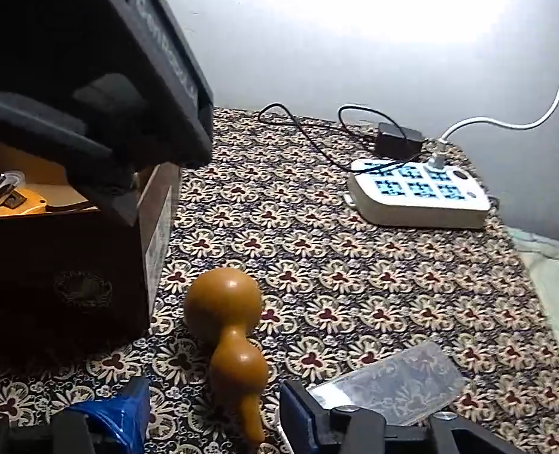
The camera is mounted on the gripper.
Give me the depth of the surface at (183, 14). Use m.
Approximately 0.613 m
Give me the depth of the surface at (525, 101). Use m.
Approximately 0.661 m
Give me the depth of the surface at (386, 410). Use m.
Approximately 0.281 m
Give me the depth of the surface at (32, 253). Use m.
Approximately 0.266 m
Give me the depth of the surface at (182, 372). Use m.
Approximately 0.311 m
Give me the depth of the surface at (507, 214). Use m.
Approximately 0.793 m
